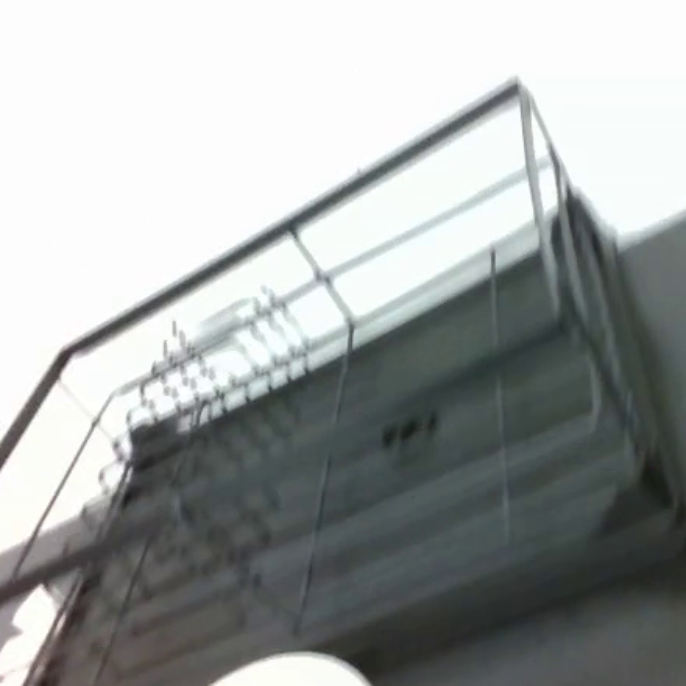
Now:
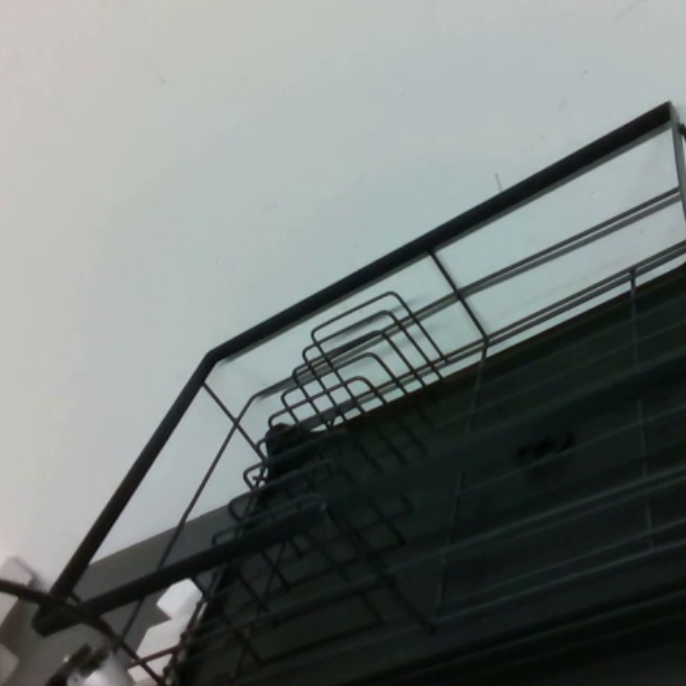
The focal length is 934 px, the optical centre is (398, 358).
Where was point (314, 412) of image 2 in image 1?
[175, 406]
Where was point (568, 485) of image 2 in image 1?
[430, 469]
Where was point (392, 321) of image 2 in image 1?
[256, 307]
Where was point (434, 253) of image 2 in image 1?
[296, 233]
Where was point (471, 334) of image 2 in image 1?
[336, 318]
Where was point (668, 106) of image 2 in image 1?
[516, 81]
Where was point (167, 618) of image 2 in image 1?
[22, 631]
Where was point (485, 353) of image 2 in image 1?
[351, 337]
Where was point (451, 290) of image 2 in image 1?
[315, 273]
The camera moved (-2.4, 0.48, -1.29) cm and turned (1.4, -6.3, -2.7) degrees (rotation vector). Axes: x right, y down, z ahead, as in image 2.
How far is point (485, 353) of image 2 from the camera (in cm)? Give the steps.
In image 1: (351, 337)
Lens distortion: small
Without the rotation = (351, 337) rotated by (-1.4, 6.3, 2.7) degrees = (454, 360)
Disparity in x = 454 - 485 = -31 px
Pixels from centre = 454 - 398 = 56 px
Depth = (focal length * move right - pixels from centre * move ahead) / disparity = (934 * (-2.4) - 56 * (-1.29)) / (-31) = (-2241.6 - (-72.24)) / (-31) = -2169.36 / (-31) = 70.0 cm
